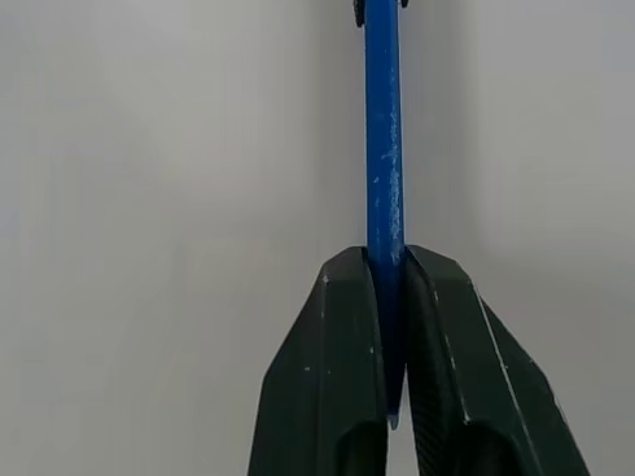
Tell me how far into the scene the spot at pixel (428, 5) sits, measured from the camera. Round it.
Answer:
11 centimetres.
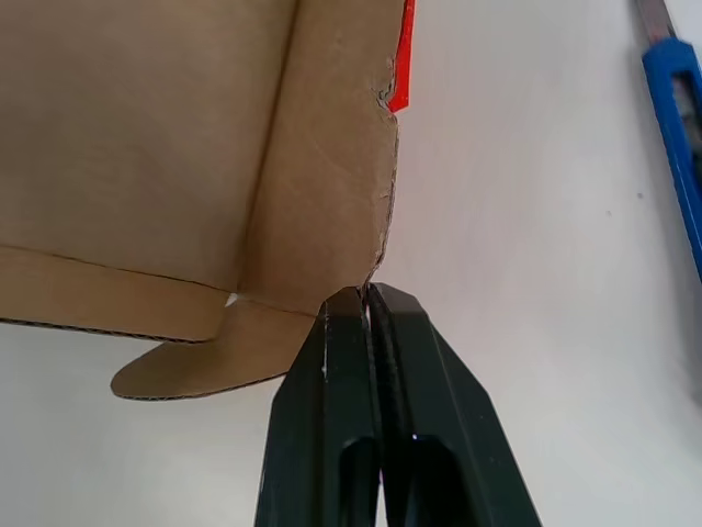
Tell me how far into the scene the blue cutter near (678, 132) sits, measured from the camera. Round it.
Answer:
13 centimetres.
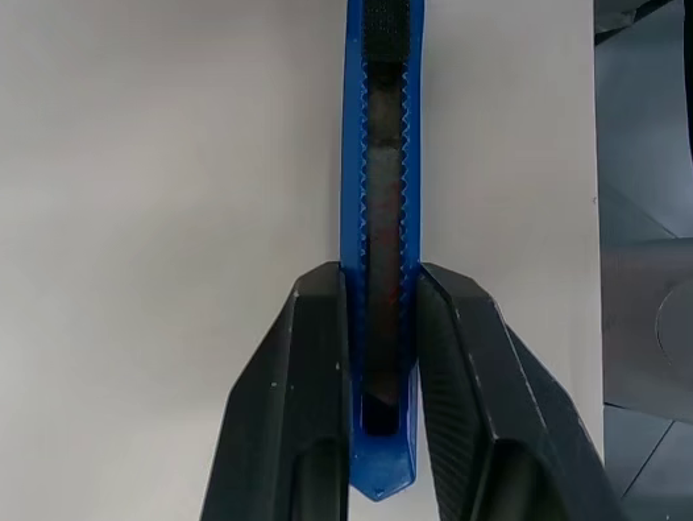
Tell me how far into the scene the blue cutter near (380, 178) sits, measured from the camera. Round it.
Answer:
10 centimetres.
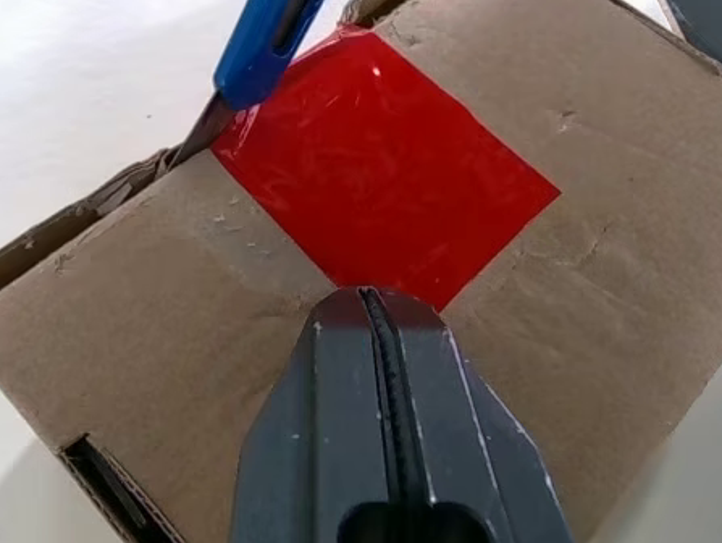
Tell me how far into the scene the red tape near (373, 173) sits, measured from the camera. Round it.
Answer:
12 centimetres.
